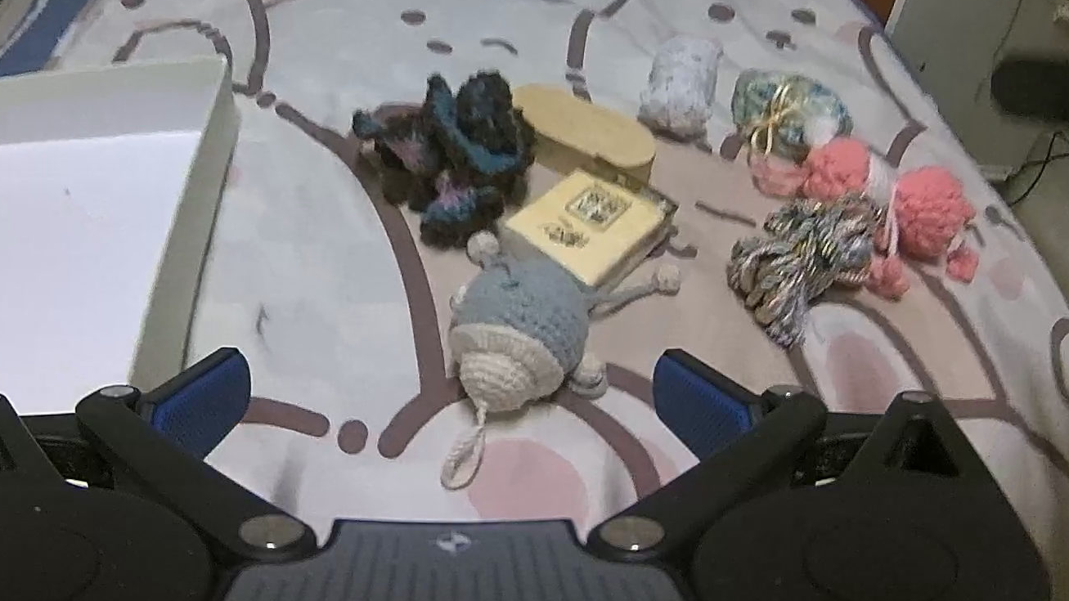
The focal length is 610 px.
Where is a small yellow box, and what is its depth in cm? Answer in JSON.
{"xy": [584, 225], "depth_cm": 26.9}
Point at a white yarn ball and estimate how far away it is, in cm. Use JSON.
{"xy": [678, 86], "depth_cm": 34.3}
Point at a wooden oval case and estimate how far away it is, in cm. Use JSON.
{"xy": [588, 127], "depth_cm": 32.8}
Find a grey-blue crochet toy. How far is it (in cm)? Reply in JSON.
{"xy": [518, 319], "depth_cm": 21.1}
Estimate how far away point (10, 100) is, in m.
0.306
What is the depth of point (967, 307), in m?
0.250
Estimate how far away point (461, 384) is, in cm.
23.5
